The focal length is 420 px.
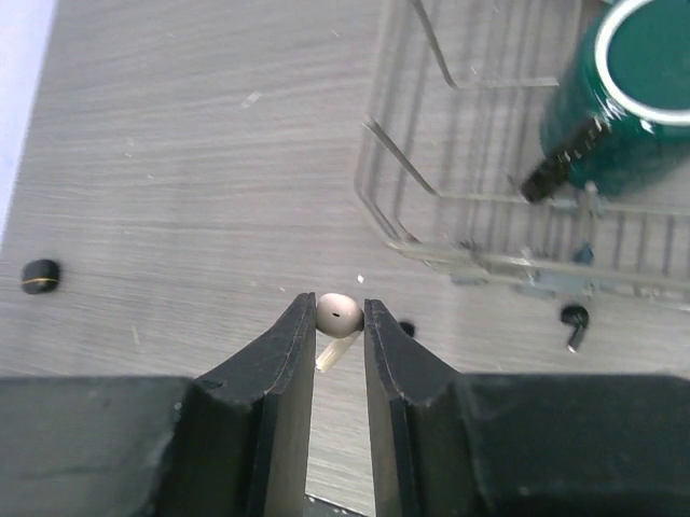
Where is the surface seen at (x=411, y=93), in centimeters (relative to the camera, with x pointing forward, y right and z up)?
(38.0, 5.8, 14.9)

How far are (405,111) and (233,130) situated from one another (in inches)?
7.69

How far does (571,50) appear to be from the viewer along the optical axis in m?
0.33

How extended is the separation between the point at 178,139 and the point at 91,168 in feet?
0.51

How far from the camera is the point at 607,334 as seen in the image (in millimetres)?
289

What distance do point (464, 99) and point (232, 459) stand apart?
36.5 cm

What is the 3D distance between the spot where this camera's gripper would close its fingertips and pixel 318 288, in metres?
0.24

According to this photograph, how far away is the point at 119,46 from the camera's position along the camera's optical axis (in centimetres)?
57.5

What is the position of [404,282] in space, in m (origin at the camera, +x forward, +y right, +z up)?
(0.355, 0.049, -0.021)

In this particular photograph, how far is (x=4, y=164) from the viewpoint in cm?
64.9

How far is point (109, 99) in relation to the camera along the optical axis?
56.3cm

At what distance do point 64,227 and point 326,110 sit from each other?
400mm

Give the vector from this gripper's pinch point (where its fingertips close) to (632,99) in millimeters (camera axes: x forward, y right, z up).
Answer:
(43, 135, 91)

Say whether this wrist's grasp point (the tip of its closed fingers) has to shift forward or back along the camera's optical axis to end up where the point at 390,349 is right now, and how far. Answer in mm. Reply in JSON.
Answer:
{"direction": "back", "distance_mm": 54}

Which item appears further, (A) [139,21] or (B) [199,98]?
(A) [139,21]

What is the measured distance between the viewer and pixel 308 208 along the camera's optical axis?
0.41 m

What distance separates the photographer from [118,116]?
550 millimetres

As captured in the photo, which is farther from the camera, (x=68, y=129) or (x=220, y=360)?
(x=68, y=129)

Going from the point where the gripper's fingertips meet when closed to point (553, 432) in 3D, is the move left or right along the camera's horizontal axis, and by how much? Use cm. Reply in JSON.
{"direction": "right", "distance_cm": 1.8}

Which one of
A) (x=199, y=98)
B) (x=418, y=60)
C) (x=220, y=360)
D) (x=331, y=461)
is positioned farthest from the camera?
(x=199, y=98)

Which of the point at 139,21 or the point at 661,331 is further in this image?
the point at 139,21

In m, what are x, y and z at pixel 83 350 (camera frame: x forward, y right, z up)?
(0.505, -0.318, -0.112)

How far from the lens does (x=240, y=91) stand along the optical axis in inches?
18.34

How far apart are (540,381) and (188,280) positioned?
460mm

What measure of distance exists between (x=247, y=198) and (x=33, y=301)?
361 millimetres

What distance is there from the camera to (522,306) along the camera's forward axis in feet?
1.03

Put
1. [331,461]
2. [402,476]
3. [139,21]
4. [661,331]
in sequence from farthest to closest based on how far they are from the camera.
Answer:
[139,21], [331,461], [661,331], [402,476]
